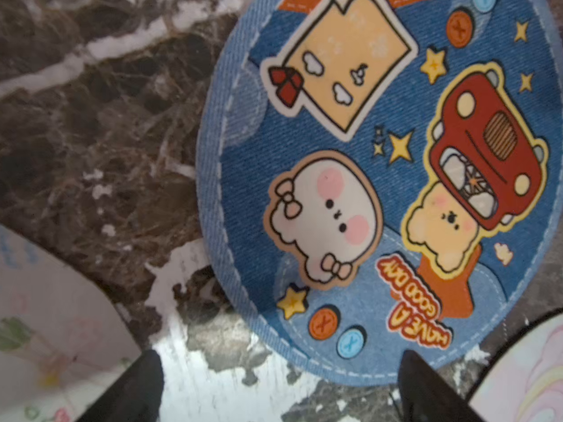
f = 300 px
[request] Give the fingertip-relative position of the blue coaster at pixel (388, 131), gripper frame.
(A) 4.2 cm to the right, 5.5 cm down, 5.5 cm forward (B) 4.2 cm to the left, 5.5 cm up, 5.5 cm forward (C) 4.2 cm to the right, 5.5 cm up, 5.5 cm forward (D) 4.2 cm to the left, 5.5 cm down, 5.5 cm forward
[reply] (C) 4.2 cm to the right, 5.5 cm up, 5.5 cm forward
